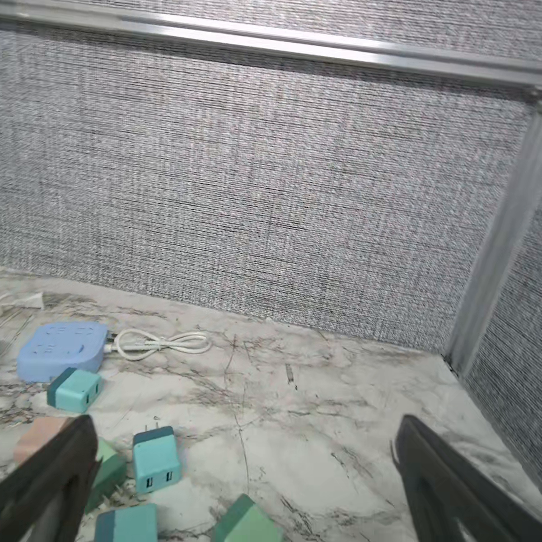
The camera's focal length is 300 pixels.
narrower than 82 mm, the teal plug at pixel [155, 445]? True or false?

true

